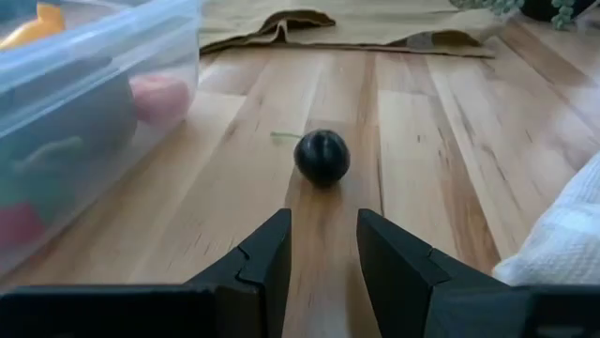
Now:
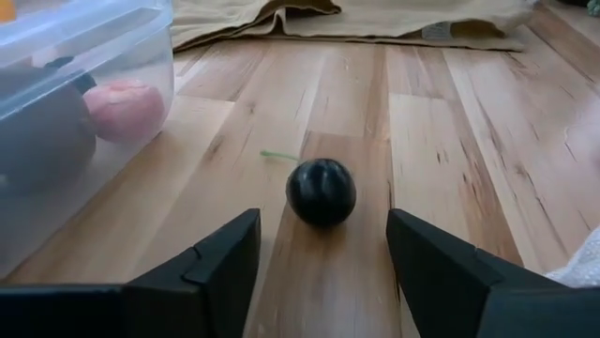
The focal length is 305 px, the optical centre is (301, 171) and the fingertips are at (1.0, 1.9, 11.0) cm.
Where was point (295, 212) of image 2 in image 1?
[301, 172]
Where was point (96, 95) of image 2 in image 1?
[136, 85]
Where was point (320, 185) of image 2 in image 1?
[322, 151]
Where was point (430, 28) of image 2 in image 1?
[414, 38]
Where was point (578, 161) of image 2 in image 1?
[534, 142]
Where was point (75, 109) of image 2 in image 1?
[125, 93]
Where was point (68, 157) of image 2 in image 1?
[118, 130]
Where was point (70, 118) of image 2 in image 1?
[121, 100]
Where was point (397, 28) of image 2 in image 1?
[386, 38]
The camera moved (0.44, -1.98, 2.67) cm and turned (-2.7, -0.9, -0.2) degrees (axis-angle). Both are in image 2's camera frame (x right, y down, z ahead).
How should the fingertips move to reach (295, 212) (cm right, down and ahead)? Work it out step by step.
In image 1: (301, 172)
Lens distortion: small
Corrected for the turn = (301, 172) rotated by (2.7, 0.9, 0.2) degrees = (306, 158)
Shift in y = 158 - 212 = -54 px
Pixels from centre = 158 - 171 = -13 px
Depth = (focal length * move down - pixels from centre * move ahead) / shift = (305 * (-1.98) - (-13) * 2.67) / (-54) = (-603.9 - (-34.71)) / (-54) = -569.19 / (-54) = 10.5 cm
Right of the camera = (x - centre x) * depth / focal length = (295 - 301) * 10.5 / 305 = -0.2 cm
Down from the camera = (y - centre y) * depth / focal length = (212 - 171) * 10.5 / 305 = 1.4 cm
From the fingertips = (right, down, depth) - fingertips = (-0.2, 1.4, 10.5) - (1.0, 1.9, 11.0) = (-1.2, -0.5, -0.5) cm
If I closed now, would that point be between the fingertips? yes
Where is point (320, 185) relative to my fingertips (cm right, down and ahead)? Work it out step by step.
In image 1: (322, 151)
Lens distortion: small
Corrected for the turn = (322, 151) rotated by (2.7, 0.9, 0.2) degrees = (327, 137)
Shift in y = 137 - 185 = -48 px
Pixels from centre = 137 - 171 = -34 px
Depth = (focal length * move down - pixels from centre * move ahead) / shift = (305 * (-1.98) - (-34) * 2.67) / (-48) = (-603.9 - (-90.78)) / (-48) = -513.12 / (-48) = 10.7 cm
Right of the camera = (x - centre x) * depth / focal length = (320 - 301) * 10.7 / 305 = 0.7 cm
Down from the camera = (y - centre y) * depth / focal length = (185 - 171) * 10.7 / 305 = 0.5 cm
From the fingertips = (right, down, depth) - fingertips = (0.7, 0.5, 10.7) - (1.0, 1.9, 11.0) = (-0.3, -1.4, -0.3) cm
If I closed now, would that point be between the fingertips? maybe
